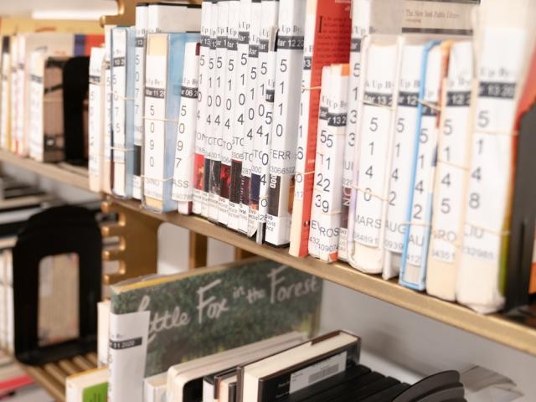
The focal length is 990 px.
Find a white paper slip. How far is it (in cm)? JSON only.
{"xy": [450, 173], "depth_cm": 79.5}
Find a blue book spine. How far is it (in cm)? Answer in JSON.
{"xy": [420, 184], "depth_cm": 82.0}
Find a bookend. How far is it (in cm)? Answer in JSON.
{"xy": [28, 280], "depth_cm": 138.6}
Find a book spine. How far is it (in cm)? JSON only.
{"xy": [489, 167], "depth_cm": 77.1}
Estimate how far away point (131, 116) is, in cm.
108.7
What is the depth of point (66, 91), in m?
1.29
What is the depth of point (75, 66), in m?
1.29
